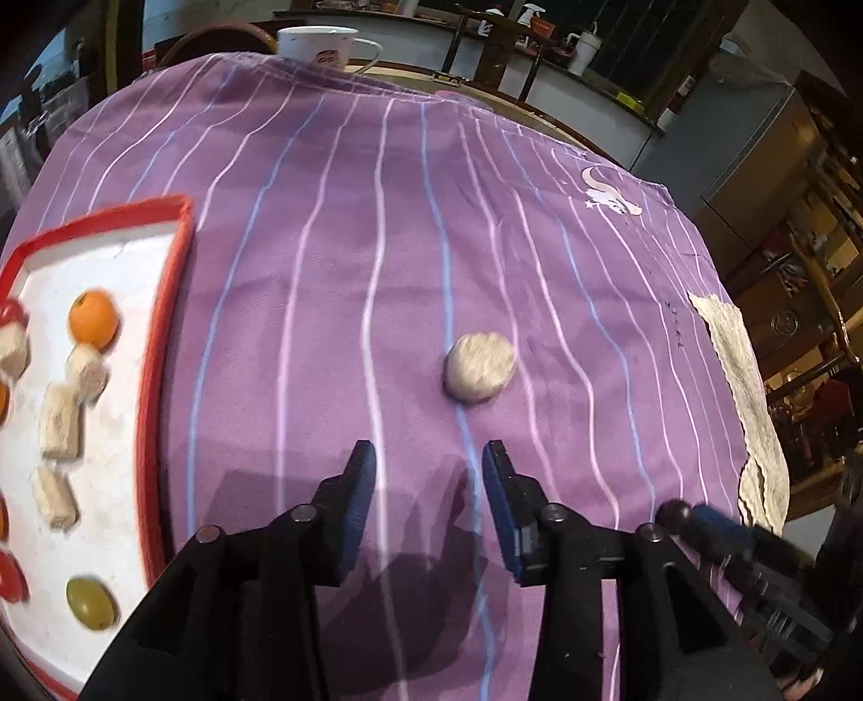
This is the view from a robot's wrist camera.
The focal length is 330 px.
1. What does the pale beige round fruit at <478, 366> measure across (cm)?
About 3.4 cm across.
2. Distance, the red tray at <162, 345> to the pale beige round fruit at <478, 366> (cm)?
Somewhere around 15.2 cm.
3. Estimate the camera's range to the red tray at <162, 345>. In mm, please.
It's 119 mm away.
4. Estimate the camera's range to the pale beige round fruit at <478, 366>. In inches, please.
The depth is 5.9 in.
